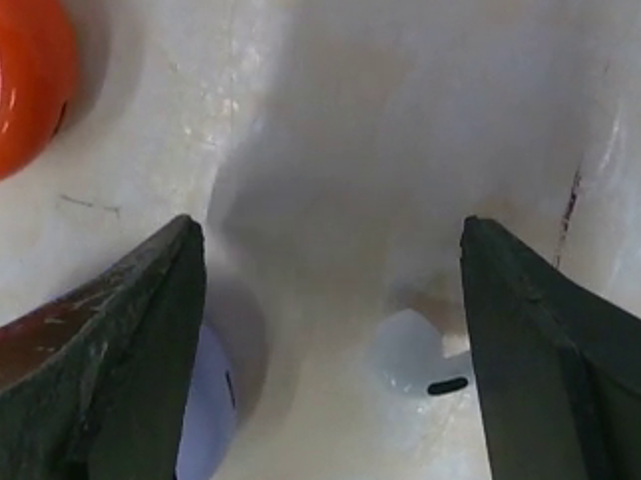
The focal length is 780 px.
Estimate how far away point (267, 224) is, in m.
0.156
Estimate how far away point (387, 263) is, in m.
0.156
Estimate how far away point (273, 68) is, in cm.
14.9
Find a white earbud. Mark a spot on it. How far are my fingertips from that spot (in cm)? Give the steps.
Where the fingertips would meet: pixel (338, 232), depth ~ 14.9 cm
White earbud: pixel (409, 359), depth ~ 16.0 cm
Ahead = object depth - fingertip depth = 16.0 - 14.9 = 1.1 cm
Right of the fingertips ~ 1.4 cm
Down from the fingertips ~ 2.8 cm
Straight-line distance = sqrt(ahead**2 + right**2 + down**2) = sqrt(1.1**2 + 1.4**2 + 2.8**2) = 3.3 cm
